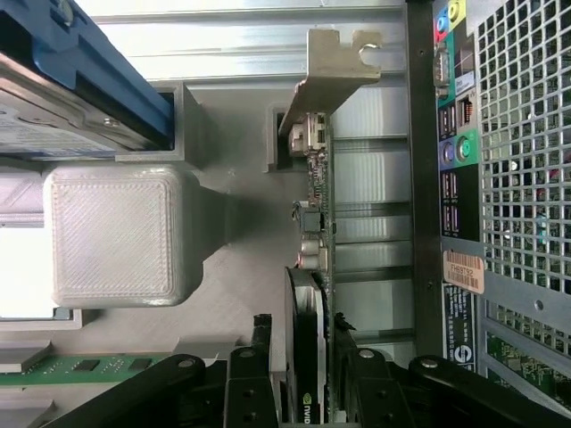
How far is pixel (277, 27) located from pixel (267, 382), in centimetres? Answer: Looks like 20.1 centimetres.
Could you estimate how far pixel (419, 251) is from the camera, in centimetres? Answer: Close to 20.2 centimetres.
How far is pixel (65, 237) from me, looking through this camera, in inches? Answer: Depth: 2.7 inches.
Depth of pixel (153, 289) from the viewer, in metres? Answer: Somewhere near 0.069 metres.
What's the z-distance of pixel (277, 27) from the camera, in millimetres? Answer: Around 212 millimetres.
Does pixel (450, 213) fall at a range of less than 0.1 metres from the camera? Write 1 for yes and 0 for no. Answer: 0
